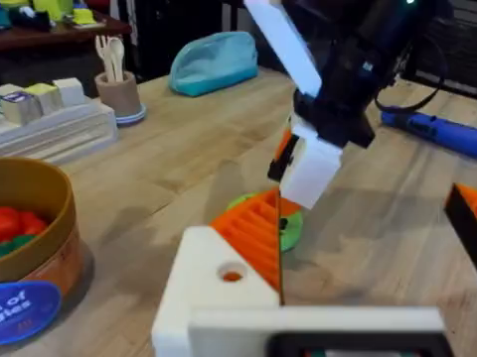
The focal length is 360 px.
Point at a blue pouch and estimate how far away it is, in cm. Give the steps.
Position in the image: (214, 64)
Edge pixels: (204, 38), (219, 88)
Size in the image = sqrt((219 - 204)^2 + (88 - 38)^2) = 52 px
Real size ≈ 9.7 cm
Distance from the camera = focal length * real size / size in the image = 360 * 9.7 / 52 = 67.2 cm
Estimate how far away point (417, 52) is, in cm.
167.4
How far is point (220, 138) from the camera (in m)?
0.582
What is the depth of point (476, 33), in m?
1.517
